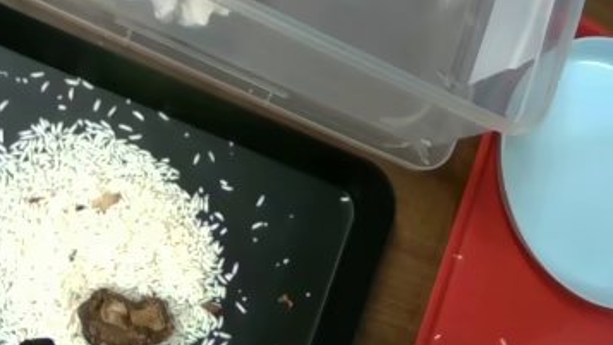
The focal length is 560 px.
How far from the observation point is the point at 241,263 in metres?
0.311

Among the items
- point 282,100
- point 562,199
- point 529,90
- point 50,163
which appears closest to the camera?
point 529,90

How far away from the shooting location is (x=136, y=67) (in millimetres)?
281

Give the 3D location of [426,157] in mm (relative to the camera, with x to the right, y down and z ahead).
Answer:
(76, -10, 346)

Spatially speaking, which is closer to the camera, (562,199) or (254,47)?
(254,47)

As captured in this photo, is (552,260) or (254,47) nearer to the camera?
(254,47)

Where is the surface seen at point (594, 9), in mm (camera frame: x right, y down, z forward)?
(217, -123, 405)

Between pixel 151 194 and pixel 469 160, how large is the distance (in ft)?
0.649

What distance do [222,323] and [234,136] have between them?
0.102 meters

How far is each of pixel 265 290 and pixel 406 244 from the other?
0.091 metres

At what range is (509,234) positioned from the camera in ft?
1.163

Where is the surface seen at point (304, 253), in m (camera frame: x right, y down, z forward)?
(0.000, 0.046, 0.321)

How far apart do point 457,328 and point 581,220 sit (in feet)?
0.383

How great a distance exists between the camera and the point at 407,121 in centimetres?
31.0

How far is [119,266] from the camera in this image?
29.4 centimetres

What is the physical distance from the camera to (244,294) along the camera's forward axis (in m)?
0.309

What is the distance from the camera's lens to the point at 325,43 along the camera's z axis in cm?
23.6

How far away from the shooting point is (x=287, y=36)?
0.237 m

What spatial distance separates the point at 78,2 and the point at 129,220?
0.400ft

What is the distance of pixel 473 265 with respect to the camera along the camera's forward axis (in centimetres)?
34.5

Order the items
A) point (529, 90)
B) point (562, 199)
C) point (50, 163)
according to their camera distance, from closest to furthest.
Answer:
point (529, 90)
point (50, 163)
point (562, 199)

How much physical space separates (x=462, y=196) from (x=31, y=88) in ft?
0.842

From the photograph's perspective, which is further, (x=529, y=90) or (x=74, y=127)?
(x=74, y=127)
